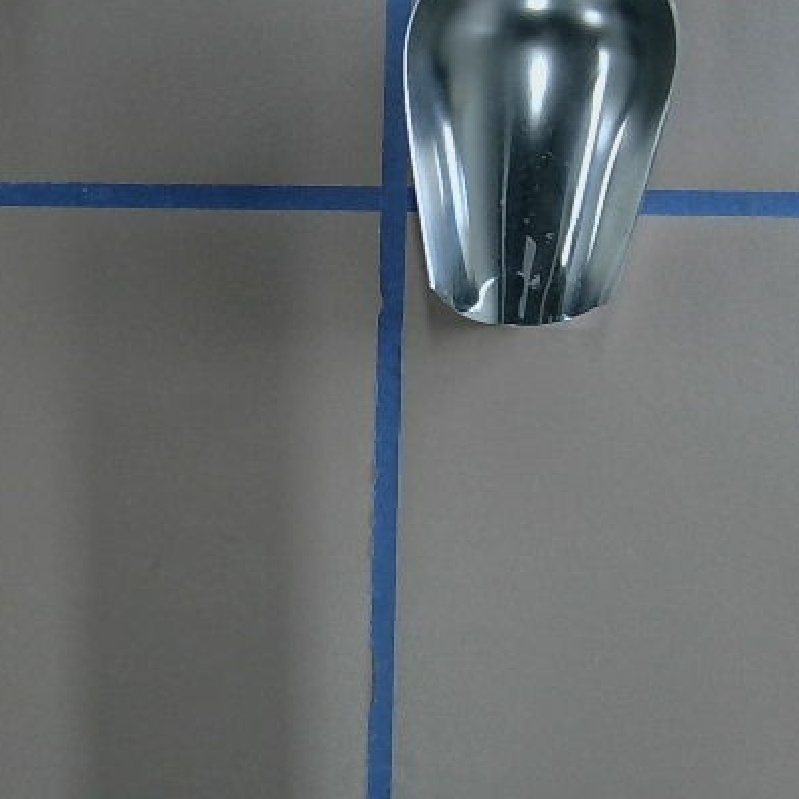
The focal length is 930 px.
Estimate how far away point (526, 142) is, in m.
0.34
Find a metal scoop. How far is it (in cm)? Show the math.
Position in the image: (539, 112)
Edges: (403, 76), (672, 76)
Apparent size = 672 − 403 = 269 px
Actual size ≈ 9.5 cm
Depth = focal length × actual size / apparent size = 930 × 9.5 / 269 = 32.8 cm
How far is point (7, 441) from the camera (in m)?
0.38
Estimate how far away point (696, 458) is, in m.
0.37
